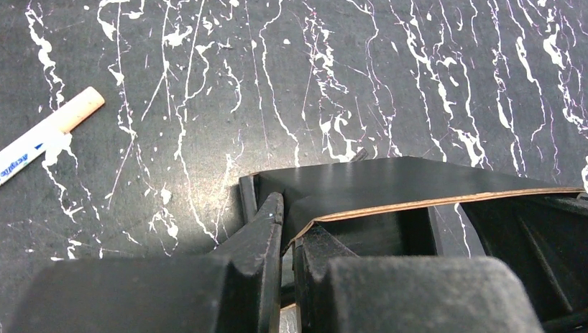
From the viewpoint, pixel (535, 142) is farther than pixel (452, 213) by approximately 51 millimeters.
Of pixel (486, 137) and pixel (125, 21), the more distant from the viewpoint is pixel (486, 137).
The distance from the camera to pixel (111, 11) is 206 millimeters.
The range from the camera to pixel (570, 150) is 330 millimeters.
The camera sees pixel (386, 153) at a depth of 254 millimeters.
